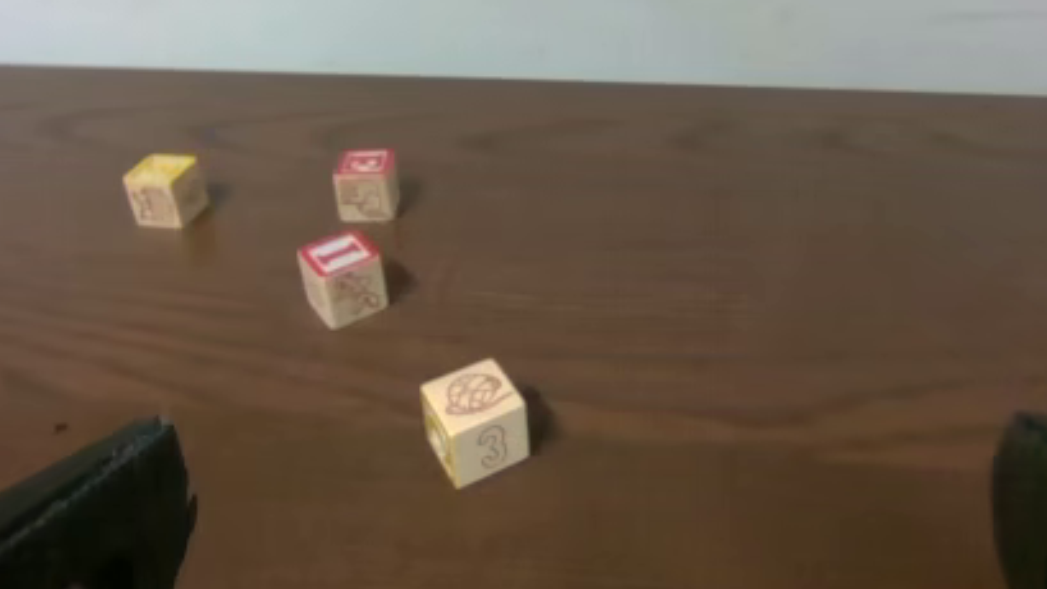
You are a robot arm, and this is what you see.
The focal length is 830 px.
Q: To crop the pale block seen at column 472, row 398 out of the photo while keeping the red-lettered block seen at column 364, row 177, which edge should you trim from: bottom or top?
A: bottom
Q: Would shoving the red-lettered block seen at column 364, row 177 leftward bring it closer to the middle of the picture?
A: no
